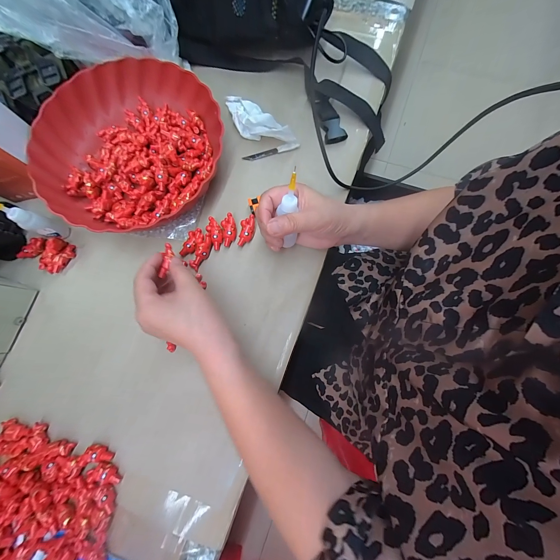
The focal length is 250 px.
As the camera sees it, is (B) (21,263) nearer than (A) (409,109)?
Yes

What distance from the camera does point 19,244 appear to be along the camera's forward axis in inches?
13.30

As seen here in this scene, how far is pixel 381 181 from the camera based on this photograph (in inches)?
37.53

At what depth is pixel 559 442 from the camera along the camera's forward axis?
4.71 inches

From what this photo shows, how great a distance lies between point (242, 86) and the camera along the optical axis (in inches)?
15.16

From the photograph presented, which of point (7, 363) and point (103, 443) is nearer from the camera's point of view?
point (103, 443)

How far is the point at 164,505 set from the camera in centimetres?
27.0

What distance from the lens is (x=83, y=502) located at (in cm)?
26.5

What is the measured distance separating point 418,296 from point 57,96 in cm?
51.7

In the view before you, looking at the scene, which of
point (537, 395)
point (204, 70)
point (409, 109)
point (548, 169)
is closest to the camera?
point (537, 395)

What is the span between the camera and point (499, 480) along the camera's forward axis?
143mm

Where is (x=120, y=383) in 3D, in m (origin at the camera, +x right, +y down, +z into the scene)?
(-0.201, 0.130, 0.309)

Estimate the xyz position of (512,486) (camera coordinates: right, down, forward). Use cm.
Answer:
(13.0, 11.6, 13.8)

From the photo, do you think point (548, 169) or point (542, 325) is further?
point (548, 169)

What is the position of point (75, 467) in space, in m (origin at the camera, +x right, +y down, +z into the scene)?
(-0.228, 0.209, 0.275)

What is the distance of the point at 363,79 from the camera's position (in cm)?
36.9

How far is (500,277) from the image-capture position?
0.623ft

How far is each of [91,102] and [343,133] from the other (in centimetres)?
36.2

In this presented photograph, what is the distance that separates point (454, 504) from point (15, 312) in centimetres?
49.3

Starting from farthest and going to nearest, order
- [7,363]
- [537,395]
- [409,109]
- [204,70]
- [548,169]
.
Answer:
[409,109]
[204,70]
[7,363]
[548,169]
[537,395]

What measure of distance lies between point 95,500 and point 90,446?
53 mm

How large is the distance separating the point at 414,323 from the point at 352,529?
0.568 feet

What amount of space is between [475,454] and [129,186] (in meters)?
0.447
